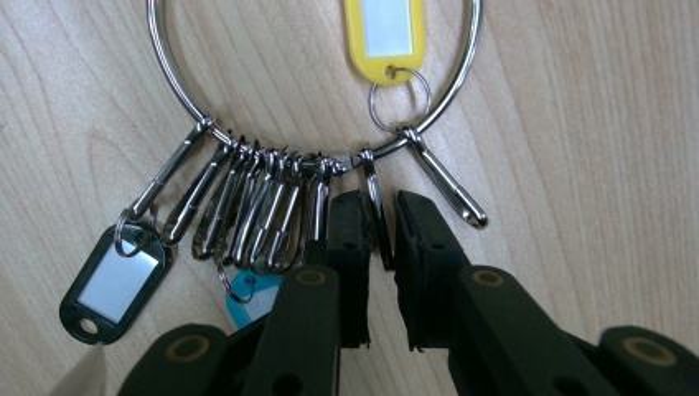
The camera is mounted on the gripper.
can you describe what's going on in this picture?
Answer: a dark gripper is reaching in from the bottom, with its jaws on either side of a slim metal piece. that piece hangs on a big metal ring along with several others, and there are a few coloured tags attached. it's all on a light wood-grain surface.
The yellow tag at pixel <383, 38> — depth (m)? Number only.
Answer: 0.099
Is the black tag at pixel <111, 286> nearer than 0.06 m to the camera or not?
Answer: no
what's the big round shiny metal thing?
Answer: it's a large metal ring with a bunch of metal clips hanging on it.
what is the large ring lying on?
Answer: it's lying on a surface with a light wood grain.
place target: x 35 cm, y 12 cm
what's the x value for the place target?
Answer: 35 cm
